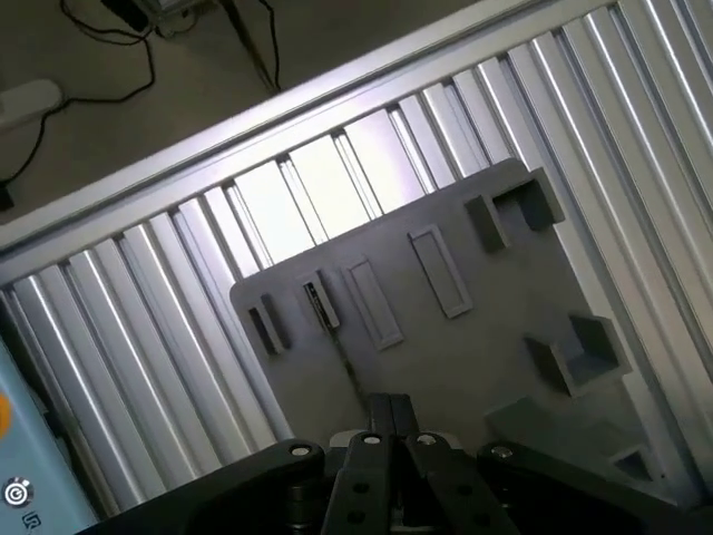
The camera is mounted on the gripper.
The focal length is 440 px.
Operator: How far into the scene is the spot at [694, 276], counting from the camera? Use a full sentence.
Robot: The depth of the spot at [694, 276] is 11.4 in.
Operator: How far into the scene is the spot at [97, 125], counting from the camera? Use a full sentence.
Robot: The depth of the spot at [97, 125] is 44.2 in.
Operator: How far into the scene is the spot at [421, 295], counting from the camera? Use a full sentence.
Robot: The depth of the spot at [421, 295] is 11.0 in.
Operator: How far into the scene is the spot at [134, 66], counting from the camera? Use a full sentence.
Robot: The depth of the spot at [134, 66] is 44.3 in.
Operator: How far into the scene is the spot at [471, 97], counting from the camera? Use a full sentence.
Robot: The depth of the spot at [471, 97] is 11.3 in.
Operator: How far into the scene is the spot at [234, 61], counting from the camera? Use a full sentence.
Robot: The depth of the spot at [234, 61] is 43.9 in.
